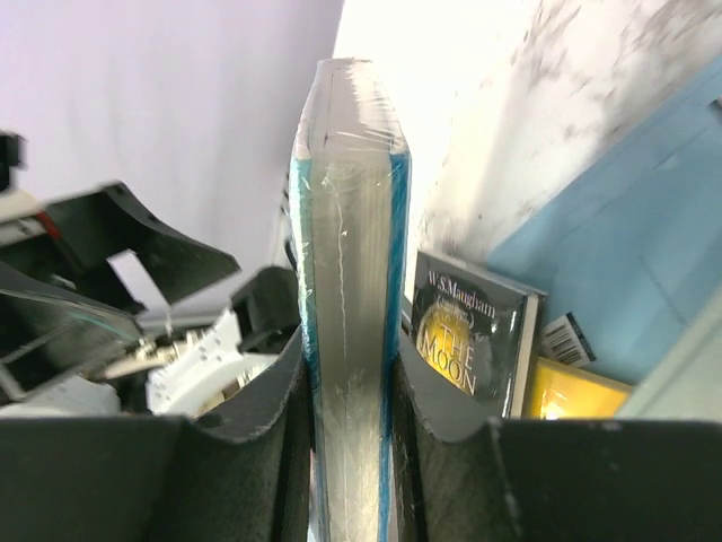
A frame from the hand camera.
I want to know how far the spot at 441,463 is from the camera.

5.0cm, roughly.

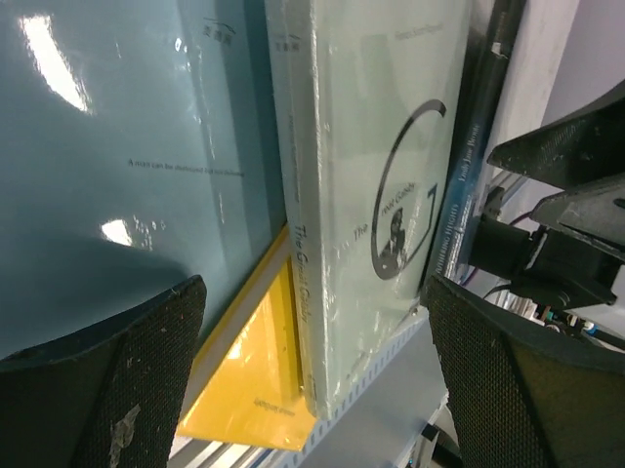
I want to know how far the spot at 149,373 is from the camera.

10.6cm, roughly.

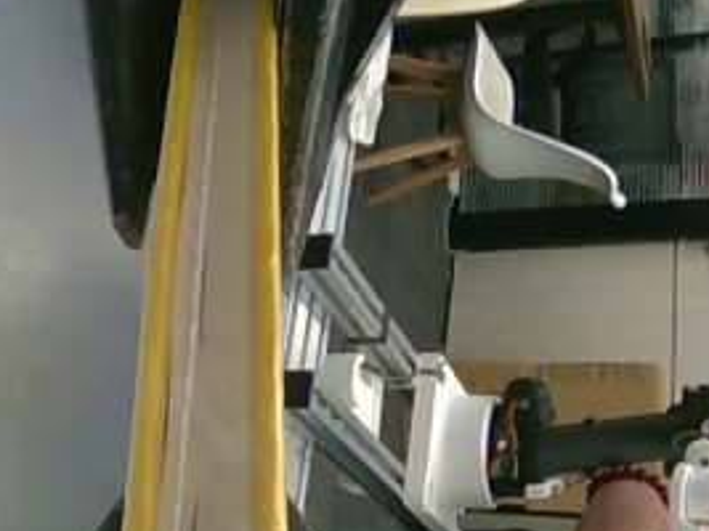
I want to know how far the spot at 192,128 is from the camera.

11.5cm, roughly.

